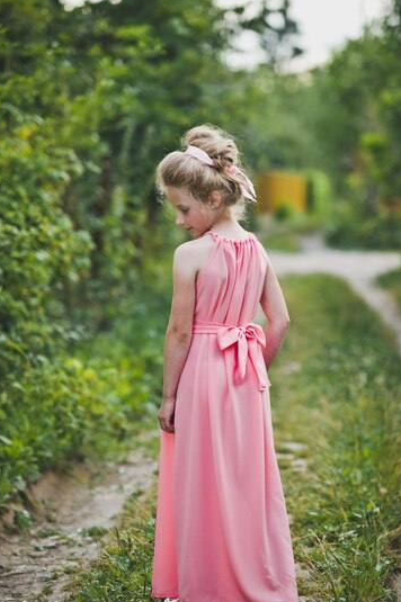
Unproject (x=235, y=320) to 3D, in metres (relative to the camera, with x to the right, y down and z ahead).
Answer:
(0.16, 0.08, 3.54)

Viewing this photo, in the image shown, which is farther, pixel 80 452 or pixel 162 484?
pixel 80 452

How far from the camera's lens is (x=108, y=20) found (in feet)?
29.6

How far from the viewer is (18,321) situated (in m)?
5.53

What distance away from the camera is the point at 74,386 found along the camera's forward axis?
20.1 ft

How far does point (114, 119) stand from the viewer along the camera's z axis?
9720mm

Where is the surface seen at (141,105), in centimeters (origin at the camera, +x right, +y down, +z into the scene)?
(-73, -241, 993)

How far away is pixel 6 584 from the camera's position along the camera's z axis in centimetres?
424

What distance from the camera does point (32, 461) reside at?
5.48 meters

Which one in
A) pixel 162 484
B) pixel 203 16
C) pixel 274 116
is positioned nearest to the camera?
pixel 162 484

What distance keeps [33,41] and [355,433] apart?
4237 mm

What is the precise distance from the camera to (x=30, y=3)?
259 inches

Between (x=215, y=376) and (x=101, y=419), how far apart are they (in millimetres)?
3094

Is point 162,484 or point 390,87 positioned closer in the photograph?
point 162,484

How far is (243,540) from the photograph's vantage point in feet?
11.1

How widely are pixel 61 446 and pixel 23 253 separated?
4.72 feet

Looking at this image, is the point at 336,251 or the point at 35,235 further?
the point at 336,251

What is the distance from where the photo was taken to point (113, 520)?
5019 mm

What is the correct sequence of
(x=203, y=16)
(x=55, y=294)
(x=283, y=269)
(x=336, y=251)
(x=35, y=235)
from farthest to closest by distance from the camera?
(x=336, y=251) → (x=283, y=269) → (x=203, y=16) → (x=55, y=294) → (x=35, y=235)

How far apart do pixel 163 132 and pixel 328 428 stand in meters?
5.50

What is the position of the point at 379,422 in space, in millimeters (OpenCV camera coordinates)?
(1364, 929, 6140)

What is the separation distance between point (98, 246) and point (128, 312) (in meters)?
1.07

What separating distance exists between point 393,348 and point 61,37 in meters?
5.27
